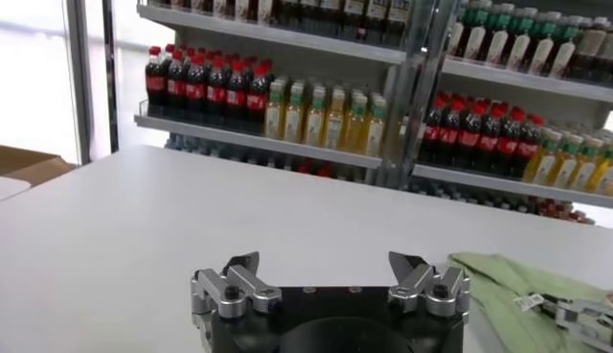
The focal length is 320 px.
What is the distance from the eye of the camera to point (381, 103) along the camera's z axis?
108.3cm

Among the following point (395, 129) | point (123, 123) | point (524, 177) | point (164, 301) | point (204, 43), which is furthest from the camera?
point (123, 123)

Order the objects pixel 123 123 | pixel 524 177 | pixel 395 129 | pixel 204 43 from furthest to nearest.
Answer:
pixel 123 123, pixel 204 43, pixel 524 177, pixel 395 129

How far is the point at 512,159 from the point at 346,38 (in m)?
0.730

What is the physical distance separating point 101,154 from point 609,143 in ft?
8.368

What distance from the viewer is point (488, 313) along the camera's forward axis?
1.167 ft

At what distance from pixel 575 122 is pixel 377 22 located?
107.1 cm

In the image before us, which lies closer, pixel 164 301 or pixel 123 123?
pixel 164 301

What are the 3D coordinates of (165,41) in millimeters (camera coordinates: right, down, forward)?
(-740, -730, 1643)

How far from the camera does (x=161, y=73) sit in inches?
42.49

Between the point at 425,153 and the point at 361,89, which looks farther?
the point at 361,89

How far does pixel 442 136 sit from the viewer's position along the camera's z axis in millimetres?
1103

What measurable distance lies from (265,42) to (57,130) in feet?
5.036

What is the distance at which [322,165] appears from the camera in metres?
1.295

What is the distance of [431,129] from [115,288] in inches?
40.96

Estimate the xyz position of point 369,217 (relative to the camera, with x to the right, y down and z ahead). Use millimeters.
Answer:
(105, 60, 530)

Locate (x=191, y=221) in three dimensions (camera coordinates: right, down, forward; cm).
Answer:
(-15.9, 5.4, 43.3)

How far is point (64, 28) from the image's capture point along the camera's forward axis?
1.734 meters

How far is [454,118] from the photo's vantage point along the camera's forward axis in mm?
1087

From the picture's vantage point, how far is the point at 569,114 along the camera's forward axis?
1393 mm

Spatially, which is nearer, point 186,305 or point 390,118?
point 186,305

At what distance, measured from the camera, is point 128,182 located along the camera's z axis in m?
0.497

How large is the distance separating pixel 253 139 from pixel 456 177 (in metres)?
0.734
